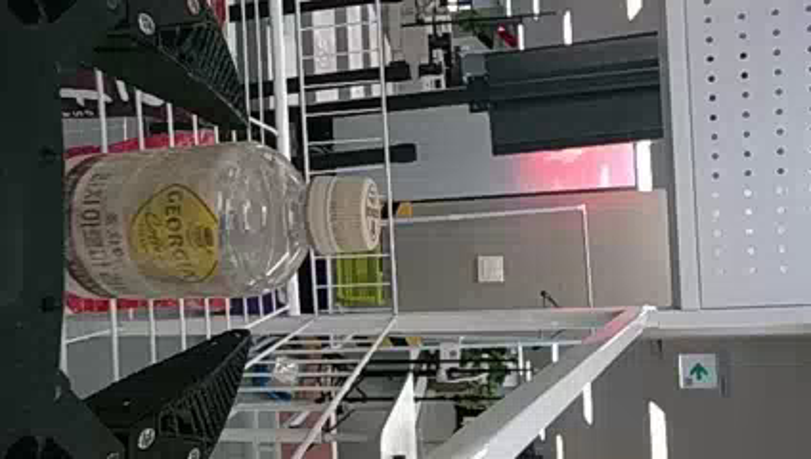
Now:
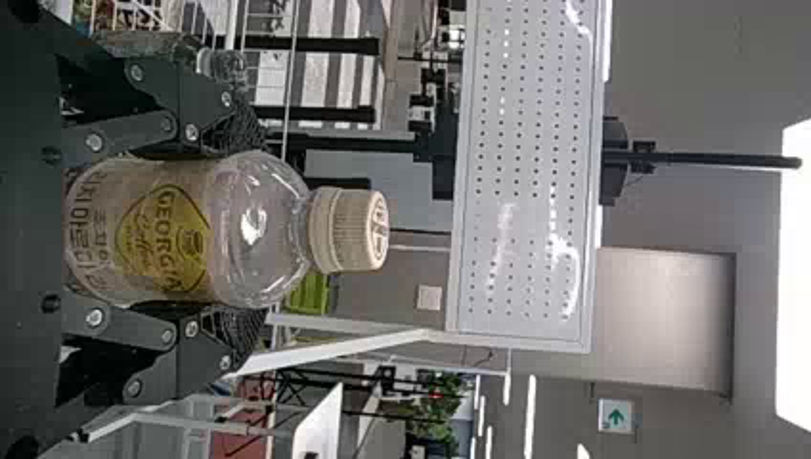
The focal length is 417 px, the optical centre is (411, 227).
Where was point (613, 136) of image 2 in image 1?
hidden
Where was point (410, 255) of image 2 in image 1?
[464, 224]
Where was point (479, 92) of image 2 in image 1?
out of view
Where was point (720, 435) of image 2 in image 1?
out of view
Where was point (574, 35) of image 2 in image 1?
out of view
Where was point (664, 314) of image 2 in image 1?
hidden
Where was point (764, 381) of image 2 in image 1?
out of view
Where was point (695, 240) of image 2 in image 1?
hidden
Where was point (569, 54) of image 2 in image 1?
out of view
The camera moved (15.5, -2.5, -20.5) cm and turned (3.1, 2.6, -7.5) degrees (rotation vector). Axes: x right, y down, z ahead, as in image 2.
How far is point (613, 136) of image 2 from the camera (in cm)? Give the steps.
Match in image 1: hidden, so can't triangulate
Depth by eye ≈ 148.8 cm
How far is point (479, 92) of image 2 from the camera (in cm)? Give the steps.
Match in image 1: out of view, so can't triangulate
Depth by eye ≈ 56.9 cm
